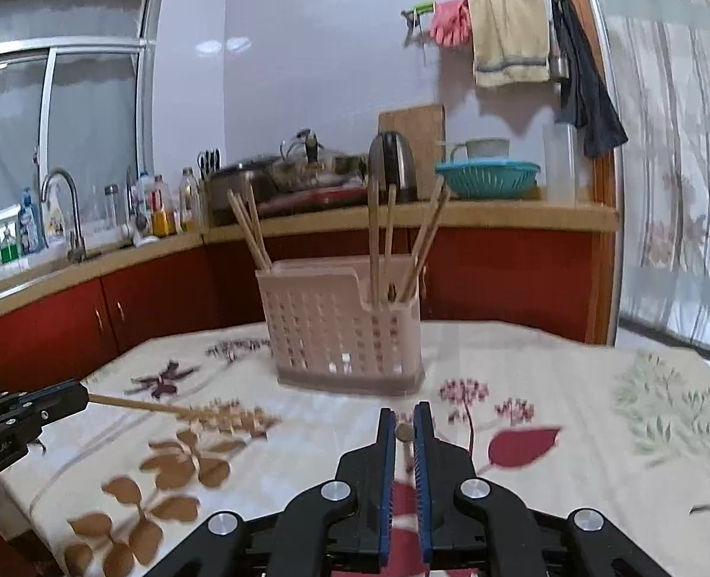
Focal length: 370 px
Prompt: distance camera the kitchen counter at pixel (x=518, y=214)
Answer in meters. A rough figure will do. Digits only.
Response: 0.58

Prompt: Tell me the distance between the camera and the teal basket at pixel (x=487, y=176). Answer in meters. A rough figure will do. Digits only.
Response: 0.89

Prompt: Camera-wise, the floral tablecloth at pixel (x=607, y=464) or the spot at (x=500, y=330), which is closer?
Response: floral tablecloth at pixel (x=607, y=464)

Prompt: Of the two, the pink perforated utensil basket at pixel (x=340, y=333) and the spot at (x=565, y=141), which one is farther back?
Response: spot at (x=565, y=141)

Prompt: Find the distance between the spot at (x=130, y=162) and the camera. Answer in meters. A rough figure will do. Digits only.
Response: 1.51

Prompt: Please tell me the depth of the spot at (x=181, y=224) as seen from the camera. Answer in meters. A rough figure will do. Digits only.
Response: 1.34

